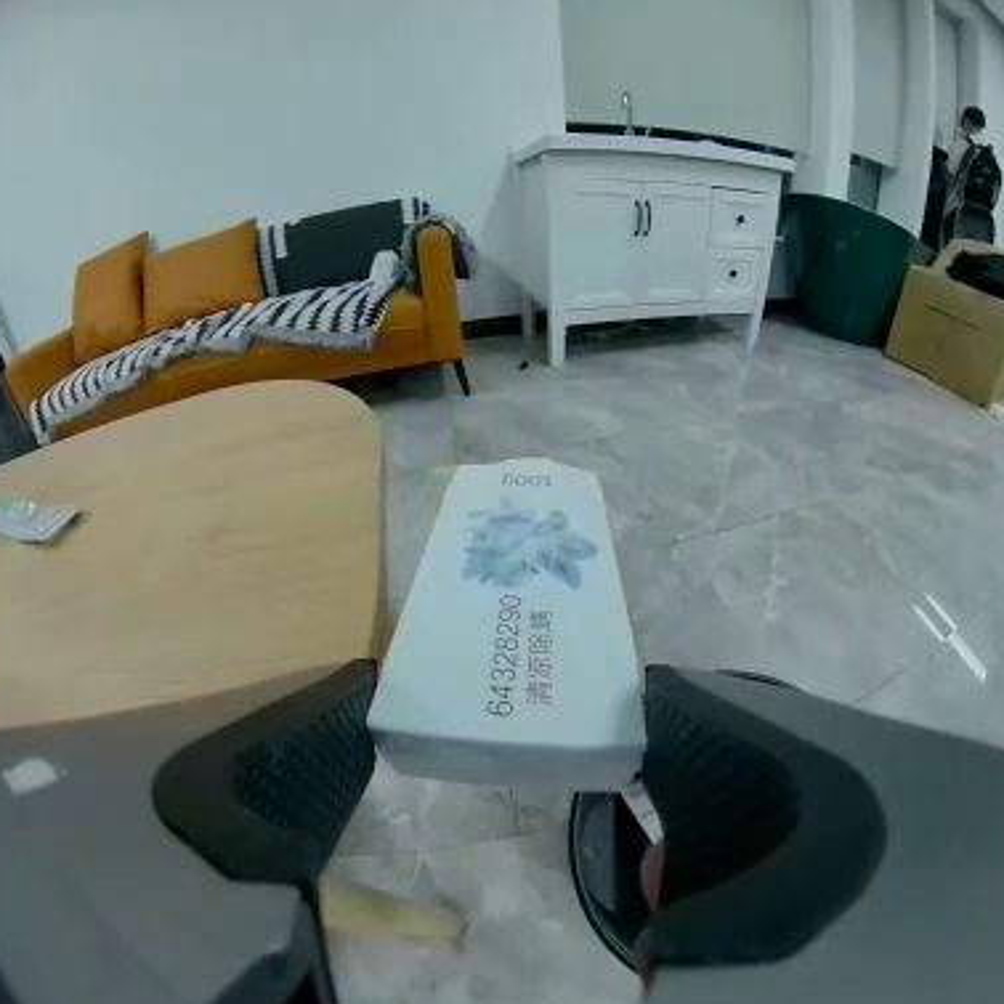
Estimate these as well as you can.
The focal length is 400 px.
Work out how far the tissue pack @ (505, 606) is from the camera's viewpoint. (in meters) 0.104 m.
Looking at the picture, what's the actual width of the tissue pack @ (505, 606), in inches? 2.4 in.
